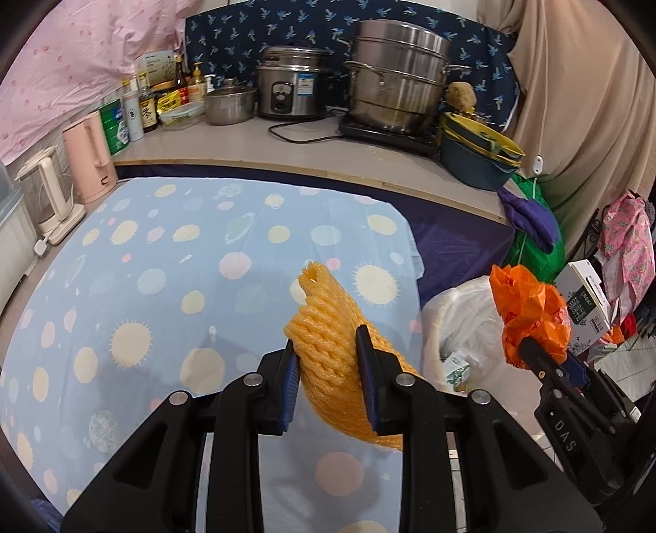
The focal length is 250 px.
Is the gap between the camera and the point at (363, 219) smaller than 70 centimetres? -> yes
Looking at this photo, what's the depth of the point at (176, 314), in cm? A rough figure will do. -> Close to 26 centimetres.
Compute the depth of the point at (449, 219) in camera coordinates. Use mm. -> It's roughly 605 millimetres from the lens.
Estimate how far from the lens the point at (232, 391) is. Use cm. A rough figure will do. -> 7 centimetres, roughly.
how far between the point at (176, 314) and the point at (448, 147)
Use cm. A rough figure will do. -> Approximately 66 centimetres.
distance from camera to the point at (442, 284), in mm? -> Approximately 776 millimetres.
